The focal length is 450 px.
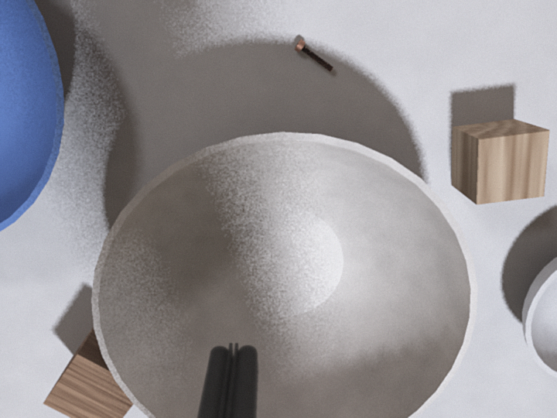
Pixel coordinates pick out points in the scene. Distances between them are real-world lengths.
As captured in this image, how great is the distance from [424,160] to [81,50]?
17.9cm

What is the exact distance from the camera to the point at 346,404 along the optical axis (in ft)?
0.792

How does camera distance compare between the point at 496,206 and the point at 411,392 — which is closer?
the point at 411,392

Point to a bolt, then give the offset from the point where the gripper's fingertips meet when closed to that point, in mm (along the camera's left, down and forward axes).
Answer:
(312, 55), offset (-26, -106, 112)

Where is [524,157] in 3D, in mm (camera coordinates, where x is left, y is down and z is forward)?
(-112, -23, 203)

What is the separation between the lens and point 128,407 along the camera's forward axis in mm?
239

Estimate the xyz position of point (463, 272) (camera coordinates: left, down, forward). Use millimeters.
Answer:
(-81, 28, 194)

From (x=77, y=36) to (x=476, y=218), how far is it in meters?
0.225

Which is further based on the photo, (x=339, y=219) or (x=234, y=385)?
(x=339, y=219)

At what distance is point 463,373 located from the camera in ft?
0.931

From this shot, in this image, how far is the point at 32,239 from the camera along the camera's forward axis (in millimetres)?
247

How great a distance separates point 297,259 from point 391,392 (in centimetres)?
8.4

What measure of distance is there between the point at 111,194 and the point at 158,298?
0.199ft

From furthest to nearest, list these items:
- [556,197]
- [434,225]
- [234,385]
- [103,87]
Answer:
[556,197] → [103,87] → [434,225] → [234,385]

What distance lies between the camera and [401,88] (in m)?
0.222

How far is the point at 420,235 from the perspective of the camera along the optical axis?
21.4cm

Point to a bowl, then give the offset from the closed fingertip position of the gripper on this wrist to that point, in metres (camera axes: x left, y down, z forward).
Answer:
(287, 281), offset (-0.015, 0.007, 0.154)

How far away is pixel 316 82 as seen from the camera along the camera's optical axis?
22.0 cm

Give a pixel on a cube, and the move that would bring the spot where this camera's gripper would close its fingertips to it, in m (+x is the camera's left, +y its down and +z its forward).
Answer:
(88, 386), offset (0.090, 0.059, 0.134)

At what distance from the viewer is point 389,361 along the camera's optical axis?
0.239m
